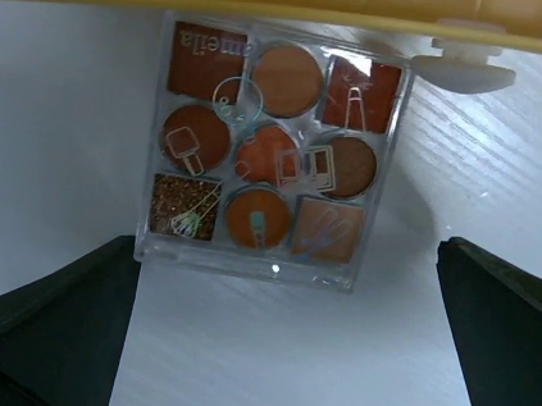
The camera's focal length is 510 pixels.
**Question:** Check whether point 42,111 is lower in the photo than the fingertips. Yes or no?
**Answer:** no

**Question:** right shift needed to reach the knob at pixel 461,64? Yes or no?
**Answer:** yes

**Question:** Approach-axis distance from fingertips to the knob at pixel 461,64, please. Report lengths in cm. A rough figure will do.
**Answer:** about 3 centimetres

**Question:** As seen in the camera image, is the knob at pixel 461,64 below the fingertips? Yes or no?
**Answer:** no

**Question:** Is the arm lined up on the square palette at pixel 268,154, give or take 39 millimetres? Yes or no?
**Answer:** yes

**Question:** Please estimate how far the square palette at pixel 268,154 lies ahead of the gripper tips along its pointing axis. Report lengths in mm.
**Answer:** about 12 millimetres

